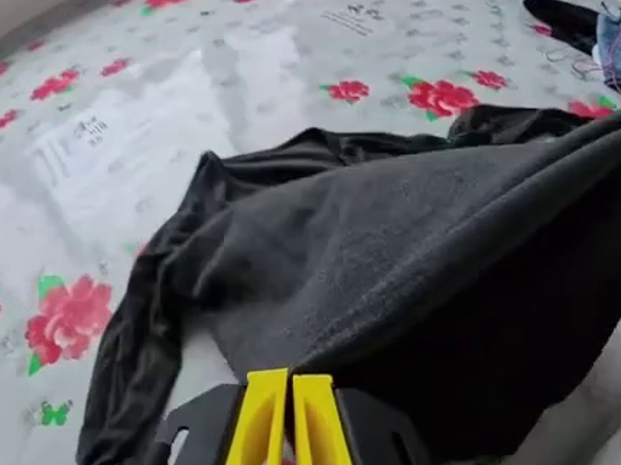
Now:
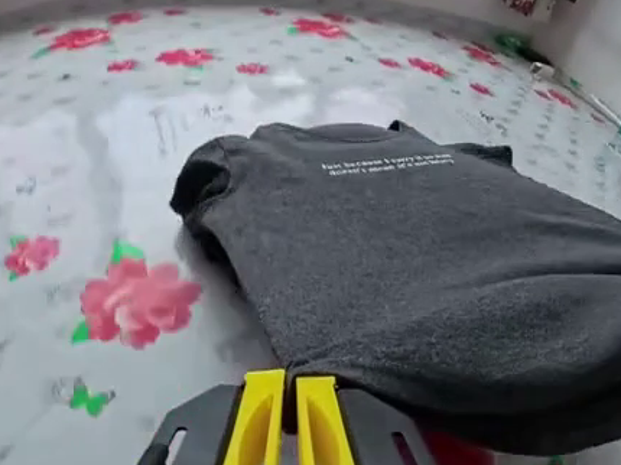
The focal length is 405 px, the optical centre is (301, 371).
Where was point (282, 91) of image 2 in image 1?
[145, 76]
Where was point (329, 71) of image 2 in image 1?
[187, 34]
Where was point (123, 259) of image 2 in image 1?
[47, 290]
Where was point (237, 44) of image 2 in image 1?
[97, 49]
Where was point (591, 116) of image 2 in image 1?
out of view
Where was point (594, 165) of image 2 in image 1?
[486, 9]
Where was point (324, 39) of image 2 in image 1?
[177, 5]
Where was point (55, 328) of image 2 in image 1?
[15, 369]
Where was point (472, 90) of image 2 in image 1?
out of view
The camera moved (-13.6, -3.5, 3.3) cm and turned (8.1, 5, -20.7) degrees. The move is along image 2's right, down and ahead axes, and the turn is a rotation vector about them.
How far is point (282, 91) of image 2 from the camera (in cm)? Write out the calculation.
In image 1: (145, 76)
Lens distortion: too large to triangulate
Depth by eye ≈ 77.0 cm
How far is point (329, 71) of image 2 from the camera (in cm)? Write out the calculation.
In image 1: (187, 34)
Lens distortion: too large to triangulate
Depth by eye ≈ 86.9 cm
